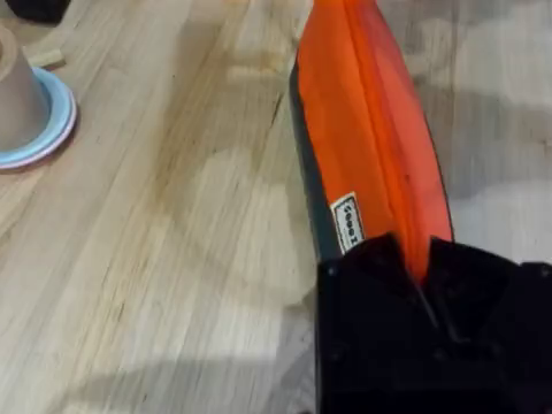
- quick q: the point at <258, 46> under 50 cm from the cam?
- yes
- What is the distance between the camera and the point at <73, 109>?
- 29.8 cm
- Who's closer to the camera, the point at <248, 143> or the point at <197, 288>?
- the point at <197, 288>
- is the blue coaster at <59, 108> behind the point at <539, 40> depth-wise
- no
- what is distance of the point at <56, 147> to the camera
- 29.8 cm
